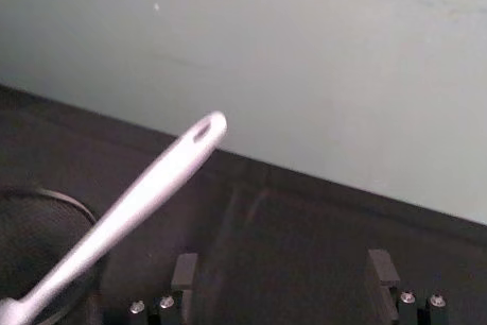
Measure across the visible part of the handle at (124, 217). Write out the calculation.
Actual size: about 1.3 cm
Edges: (113, 206), (134, 227)
Size in pixels = sqrt((134 - 113)^2 + (227 - 206)^2) = 30 px
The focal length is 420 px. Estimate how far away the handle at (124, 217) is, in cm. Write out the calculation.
Distance from the camera = focal length * actual size / size in pixels = 420 * 1.3 / 30 = 18.2 cm
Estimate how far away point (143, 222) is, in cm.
34.8
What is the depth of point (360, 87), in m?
0.695
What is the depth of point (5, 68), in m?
0.881
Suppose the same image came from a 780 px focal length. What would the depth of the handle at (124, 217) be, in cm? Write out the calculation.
Distance from the camera = focal length * actual size / size in pixels = 780 * 1.3 / 30 = 33.8 cm
